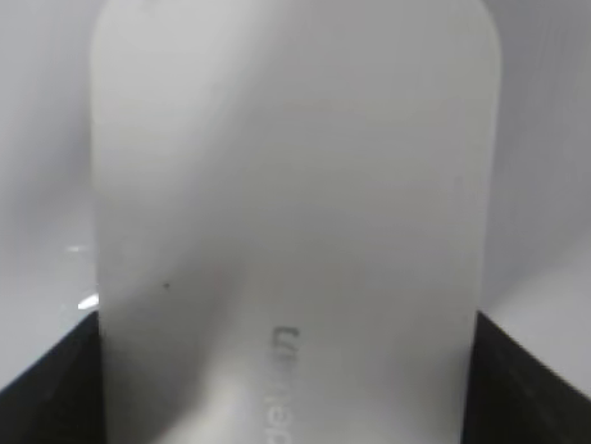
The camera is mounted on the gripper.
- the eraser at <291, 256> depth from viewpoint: 4.0 in
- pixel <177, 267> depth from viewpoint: 4.0 in
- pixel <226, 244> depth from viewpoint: 4.0 in
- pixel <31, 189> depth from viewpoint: 5.1 in
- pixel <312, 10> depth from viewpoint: 3.7 in
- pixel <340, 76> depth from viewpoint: 3.8 in
